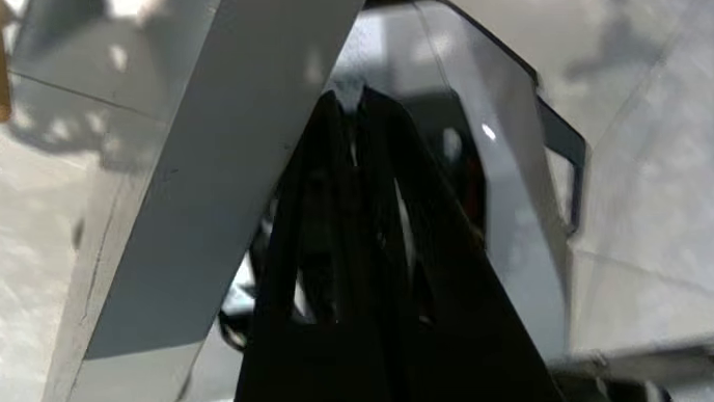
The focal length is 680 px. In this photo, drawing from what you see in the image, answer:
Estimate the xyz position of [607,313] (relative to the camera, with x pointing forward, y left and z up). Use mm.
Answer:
(1397, -490, -220)

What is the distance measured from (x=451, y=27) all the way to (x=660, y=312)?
0.995 metres

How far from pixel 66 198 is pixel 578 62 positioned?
795mm

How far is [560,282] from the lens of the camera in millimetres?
876

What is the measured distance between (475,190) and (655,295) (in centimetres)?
78.7

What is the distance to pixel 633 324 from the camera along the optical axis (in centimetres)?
143.8

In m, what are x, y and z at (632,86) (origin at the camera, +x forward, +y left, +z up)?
(1.110, -0.439, 0.186)

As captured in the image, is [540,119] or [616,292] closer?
[540,119]

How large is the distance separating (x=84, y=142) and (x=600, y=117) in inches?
31.73

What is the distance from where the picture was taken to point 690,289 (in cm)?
142.1

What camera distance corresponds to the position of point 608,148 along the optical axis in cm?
116.2

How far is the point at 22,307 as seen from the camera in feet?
3.270

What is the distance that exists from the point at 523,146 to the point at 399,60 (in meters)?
0.192

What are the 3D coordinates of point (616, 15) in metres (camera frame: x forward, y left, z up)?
(1.027, -0.387, 0.281)

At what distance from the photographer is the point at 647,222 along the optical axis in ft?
4.208

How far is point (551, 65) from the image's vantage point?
3.433 ft

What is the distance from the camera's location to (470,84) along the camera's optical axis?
0.729 metres

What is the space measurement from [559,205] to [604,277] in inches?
20.80

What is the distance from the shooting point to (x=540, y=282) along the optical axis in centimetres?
86.7
